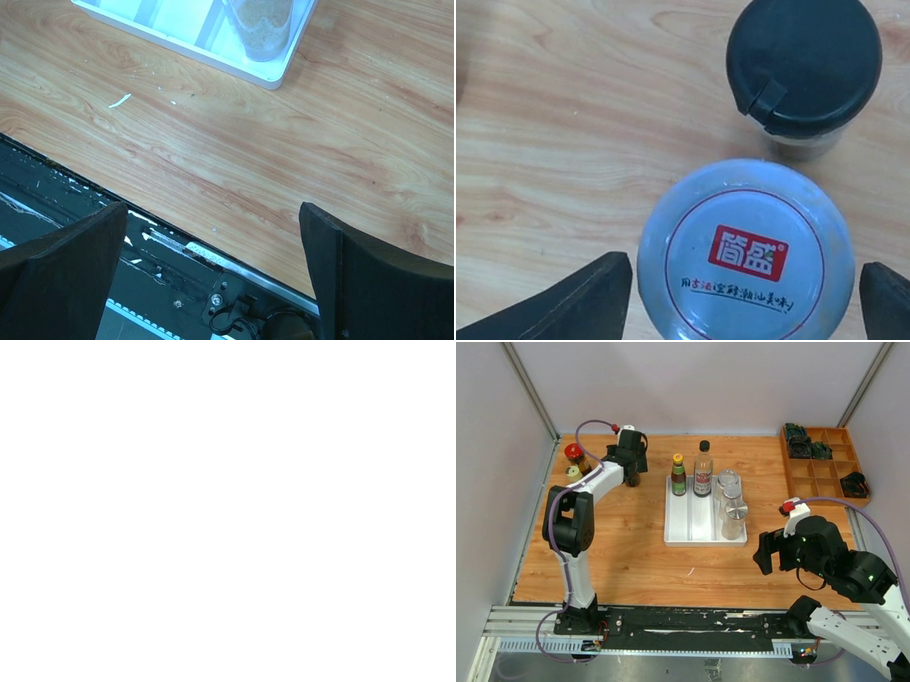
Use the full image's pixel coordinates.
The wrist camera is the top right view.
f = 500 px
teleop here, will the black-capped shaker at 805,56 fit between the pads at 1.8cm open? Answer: Nope
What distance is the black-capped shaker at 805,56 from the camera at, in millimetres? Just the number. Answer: 129
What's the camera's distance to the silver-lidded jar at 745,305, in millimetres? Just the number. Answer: 138
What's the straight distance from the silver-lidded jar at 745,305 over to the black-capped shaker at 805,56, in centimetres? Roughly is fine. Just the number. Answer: 7
